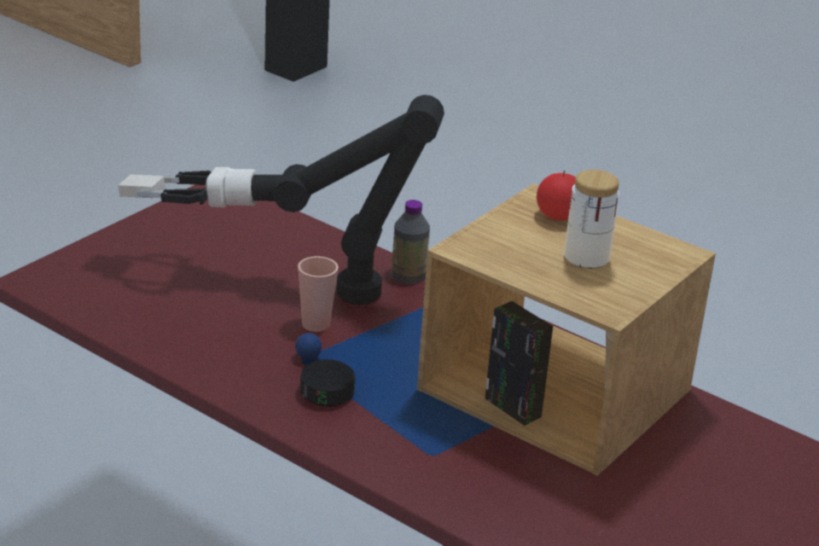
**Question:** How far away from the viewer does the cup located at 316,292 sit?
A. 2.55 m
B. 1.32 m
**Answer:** A.

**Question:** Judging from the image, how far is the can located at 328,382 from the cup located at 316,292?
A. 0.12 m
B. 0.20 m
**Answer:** B.

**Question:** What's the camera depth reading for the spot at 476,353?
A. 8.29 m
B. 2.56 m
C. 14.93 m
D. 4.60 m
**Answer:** B.

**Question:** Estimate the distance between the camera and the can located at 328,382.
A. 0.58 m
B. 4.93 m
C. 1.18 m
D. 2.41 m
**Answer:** D.

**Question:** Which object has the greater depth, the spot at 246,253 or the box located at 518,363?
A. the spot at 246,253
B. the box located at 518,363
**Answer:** A.

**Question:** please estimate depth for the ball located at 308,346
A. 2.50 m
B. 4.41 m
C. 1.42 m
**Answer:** A.

